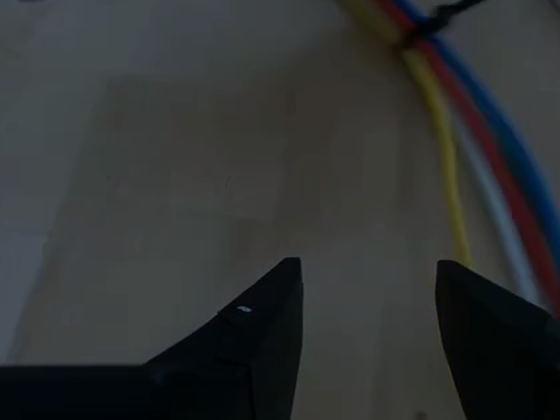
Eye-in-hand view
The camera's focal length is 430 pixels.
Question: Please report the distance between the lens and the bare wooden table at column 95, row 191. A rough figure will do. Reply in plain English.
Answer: The estimated depth of the bare wooden table at column 95, row 191 from the camera is 181 millimeters.

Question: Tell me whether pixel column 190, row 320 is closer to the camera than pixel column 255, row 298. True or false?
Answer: false

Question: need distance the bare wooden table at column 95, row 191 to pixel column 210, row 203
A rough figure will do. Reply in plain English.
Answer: Taking depth into account, the bare wooden table at column 95, row 191 and pixel column 210, row 203 are 48 millimeters apart.

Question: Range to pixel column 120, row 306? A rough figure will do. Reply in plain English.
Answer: Pixel column 120, row 306 appears at a camera distance of 162 millimeters.

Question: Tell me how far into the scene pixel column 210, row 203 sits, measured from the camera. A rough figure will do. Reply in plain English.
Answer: Relative to the camera, pixel column 210, row 203 sits at a depth of 171 millimeters.

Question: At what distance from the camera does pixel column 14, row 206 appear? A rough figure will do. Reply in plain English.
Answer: From the lens, pixel column 14, row 206 is about 184 millimeters away.

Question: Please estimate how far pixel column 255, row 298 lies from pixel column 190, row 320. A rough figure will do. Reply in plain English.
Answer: A straight line from pixel column 255, row 298 to pixel column 190, row 320 would be 83 millimeters long.

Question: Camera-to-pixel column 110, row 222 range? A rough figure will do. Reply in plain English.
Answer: The camera sees pixel column 110, row 222 at a depth of 175 millimeters.

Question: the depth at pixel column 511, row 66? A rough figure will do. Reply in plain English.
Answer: The photo places pixel column 511, row 66 at a depth of 169 millimeters.

